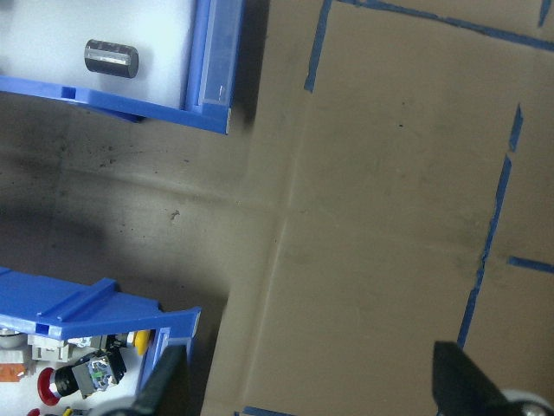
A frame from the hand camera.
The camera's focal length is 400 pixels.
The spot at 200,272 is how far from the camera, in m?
Around 0.454 m.

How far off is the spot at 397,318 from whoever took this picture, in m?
Around 0.464 m.

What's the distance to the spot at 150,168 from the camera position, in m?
Around 0.442 m.

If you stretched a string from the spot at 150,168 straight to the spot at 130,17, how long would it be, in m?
Around 0.159 m.

